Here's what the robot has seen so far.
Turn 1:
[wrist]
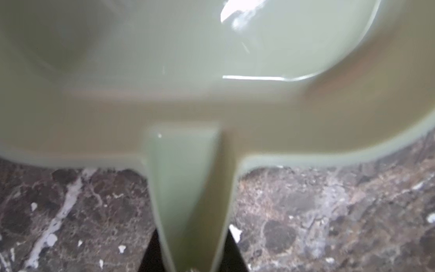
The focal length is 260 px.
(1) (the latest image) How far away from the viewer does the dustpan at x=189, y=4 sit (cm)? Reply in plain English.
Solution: Roughly 9.9 cm.
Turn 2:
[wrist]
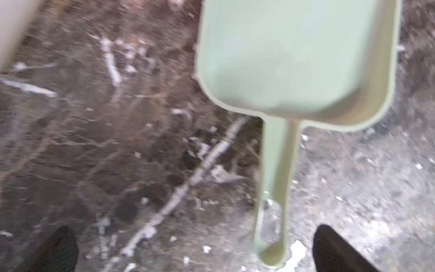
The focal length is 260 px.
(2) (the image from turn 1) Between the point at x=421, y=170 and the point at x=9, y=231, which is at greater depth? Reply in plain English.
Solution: Looks like the point at x=9, y=231.
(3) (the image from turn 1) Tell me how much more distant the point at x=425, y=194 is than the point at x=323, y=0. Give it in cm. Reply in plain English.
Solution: My estimate is 3.7 cm.
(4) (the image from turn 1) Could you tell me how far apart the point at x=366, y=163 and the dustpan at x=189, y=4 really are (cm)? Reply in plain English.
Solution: Looks like 10.1 cm.
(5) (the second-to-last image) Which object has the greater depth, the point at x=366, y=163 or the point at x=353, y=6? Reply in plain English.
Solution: It's the point at x=366, y=163.
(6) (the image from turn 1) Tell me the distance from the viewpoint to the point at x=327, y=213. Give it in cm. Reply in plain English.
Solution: Around 13.8 cm.
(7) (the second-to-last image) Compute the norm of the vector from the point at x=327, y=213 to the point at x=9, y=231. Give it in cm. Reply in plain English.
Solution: It's about 17.3 cm.
